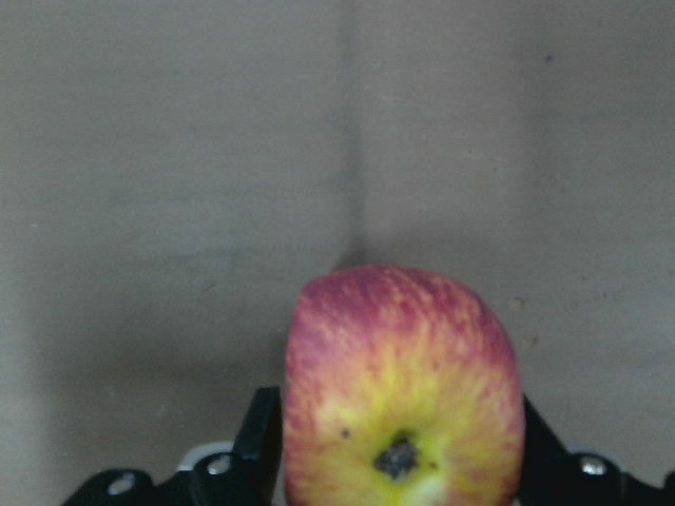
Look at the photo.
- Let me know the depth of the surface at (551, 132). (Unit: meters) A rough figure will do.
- 0.15 meters
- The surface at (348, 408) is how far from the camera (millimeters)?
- 99 millimeters
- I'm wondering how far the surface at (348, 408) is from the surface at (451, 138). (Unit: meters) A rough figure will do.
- 0.09 meters
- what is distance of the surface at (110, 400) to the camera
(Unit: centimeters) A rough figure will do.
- 16 centimeters
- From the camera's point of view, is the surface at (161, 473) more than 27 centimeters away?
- No
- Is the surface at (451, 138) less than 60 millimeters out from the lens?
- No
